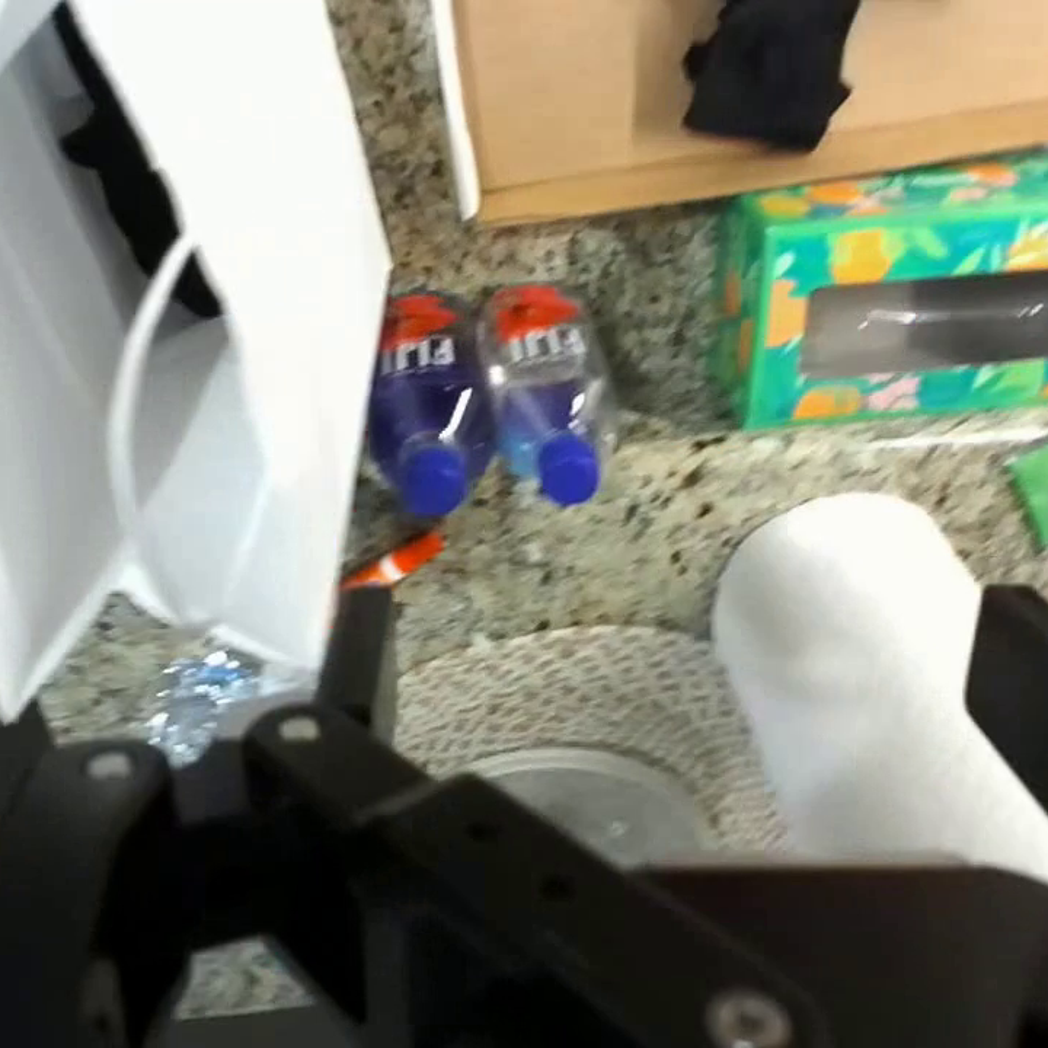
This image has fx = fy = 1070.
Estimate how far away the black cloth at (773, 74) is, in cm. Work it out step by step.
Real size ~ 8.2 cm
Opposite edges: (687, 74), (840, 74)
Size in pixels = 840 - 687 = 153 px
Distance = focal length * real size / size in pixels = 1070 * 8.2 / 153 = 57.3 cm
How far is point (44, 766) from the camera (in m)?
0.107
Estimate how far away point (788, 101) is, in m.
0.573
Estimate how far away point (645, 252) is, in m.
0.647
